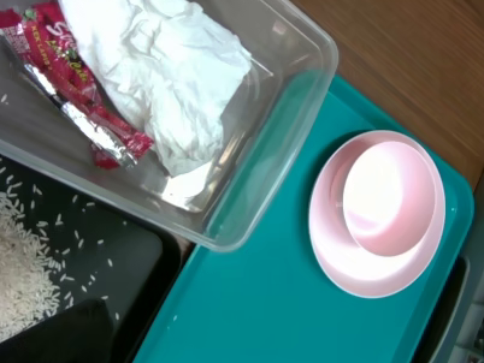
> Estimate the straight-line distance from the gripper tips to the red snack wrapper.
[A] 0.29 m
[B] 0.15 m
A
